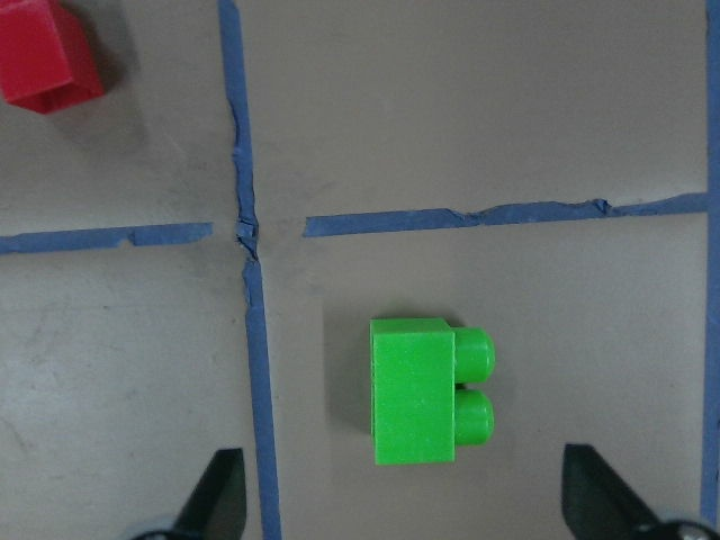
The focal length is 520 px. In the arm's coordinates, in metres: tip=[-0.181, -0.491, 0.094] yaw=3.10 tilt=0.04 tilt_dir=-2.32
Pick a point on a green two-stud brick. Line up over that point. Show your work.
Green two-stud brick: pixel (416, 389)
Going straight down, the gripper lands at: (384, 382)
Gap right in the image: about 0.014 m
Gap up in the image: about -0.003 m
Image right, in the arm's axes = (cos(yaw), sin(yaw)) = (cos(3.10), sin(3.10)) = (-0.999, 0.042)
Image up, in the arm's axes = (-sin(yaw), cos(yaw)) = (-0.042, -0.999)
Move = gap right * image right + gap up * image up = 0.014 * (-0.999, 0.042) + (-0.003) * (-0.042, -0.999) = (-0.014, 0.004) m
New position = tip + move = (-0.181, -0.491) + (-0.014, 0.004) = (-0.195, -0.487) m
Length of the move = sqrt((-0.014)^2 + 0.004^2) = 0.015 m
Lined up already (within 0.02 m)? 0.015 < 0.02, so yes
